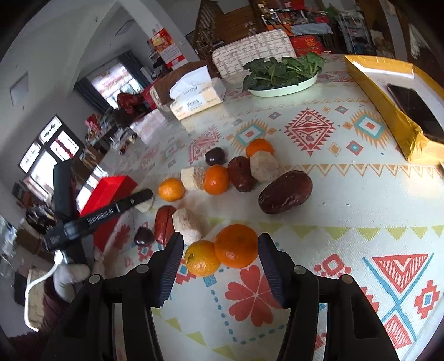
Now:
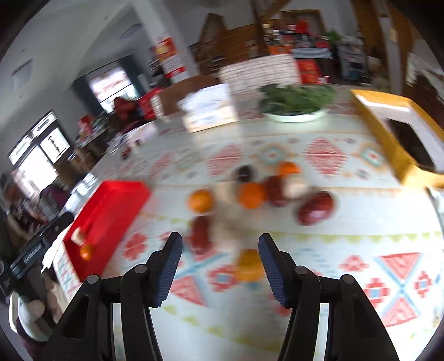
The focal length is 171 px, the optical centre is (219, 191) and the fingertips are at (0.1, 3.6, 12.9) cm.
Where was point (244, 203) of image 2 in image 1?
[206, 189]
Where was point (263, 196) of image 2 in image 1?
[227, 180]
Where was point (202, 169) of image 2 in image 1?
[182, 156]
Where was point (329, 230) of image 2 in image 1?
[305, 220]
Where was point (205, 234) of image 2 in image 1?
[166, 225]
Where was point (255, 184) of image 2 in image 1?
[220, 167]
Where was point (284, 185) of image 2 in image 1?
[252, 165]
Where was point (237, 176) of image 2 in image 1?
[206, 160]
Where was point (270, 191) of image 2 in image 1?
[235, 173]
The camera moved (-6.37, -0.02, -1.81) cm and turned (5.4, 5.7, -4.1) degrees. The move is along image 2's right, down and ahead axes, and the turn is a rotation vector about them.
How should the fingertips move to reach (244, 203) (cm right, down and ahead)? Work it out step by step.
Match in image 1: (206, 189)
Lens distortion: small
Corrected for the turn = (206, 189) rotated by (-5.4, -5.7, 4.1) degrees = (188, 204)
Shift in x = 188 - 244 = -56 px
Pixels from centre = 188 - 219 = -31 px
Depth = (focal length · move right - pixels from centre · move ahead) / shift = (171 · (-6.37) - (-31) · (-1.81)) / (-56) = (-1089.27 - 56.11) / (-56) = -1145.38 / (-56) = 20.5 cm
Right of the camera = (x - centre x) · depth / focal length = (244 - 219) · 20.5 / 171 = 3.0 cm
Down from the camera = (y - centre y) · depth / focal length = (203 - 191) · 20.5 / 171 = 1.4 cm
From the fingertips = (right, down, depth) - fingertips = (3.0, 1.4, 20.5) - (0.1, 3.6, 12.9) = (2.9, -2.2, 7.6) cm
Between the fingers? no
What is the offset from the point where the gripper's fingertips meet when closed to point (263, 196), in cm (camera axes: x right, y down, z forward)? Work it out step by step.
Match in image 1: (227, 180)
Lens distortion: small
Corrected for the turn = (227, 180) rotated by (-5.4, -5.7, 4.1) degrees = (210, 196)
Shift in x = 210 - 263 = -53 px
Pixels from centre = 210 - 219 = -9 px
Depth = (focal length · move right - pixels from centre · move ahead) / shift = (171 · (-6.37) - (-9) · (-1.81)) / (-53) = (-1089.27 - 16.29) / (-53) = -1105.56 / (-53) = 20.9 cm
Right of the camera = (x - centre x) · depth / focal length = (263 - 219) · 20.9 / 171 = 5.4 cm
Down from the camera = (y - centre y) · depth / focal length = (196 - 191) · 20.9 / 171 = 0.6 cm
From the fingertips = (right, down, depth) - fingertips = (5.4, 0.6, 20.9) - (0.1, 3.6, 12.9) = (5.3, -3.0, 8.0) cm
Between the fingers? no
